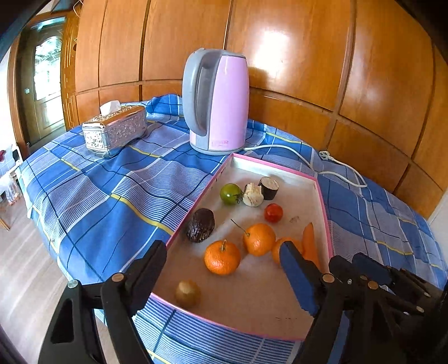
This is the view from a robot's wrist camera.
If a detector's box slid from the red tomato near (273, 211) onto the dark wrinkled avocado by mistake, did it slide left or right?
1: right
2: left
2
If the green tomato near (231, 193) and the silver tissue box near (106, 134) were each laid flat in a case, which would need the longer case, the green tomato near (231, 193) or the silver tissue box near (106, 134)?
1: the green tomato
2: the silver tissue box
2
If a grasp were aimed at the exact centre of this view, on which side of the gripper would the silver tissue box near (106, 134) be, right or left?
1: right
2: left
2
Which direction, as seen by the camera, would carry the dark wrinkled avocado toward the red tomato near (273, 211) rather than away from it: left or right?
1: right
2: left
1
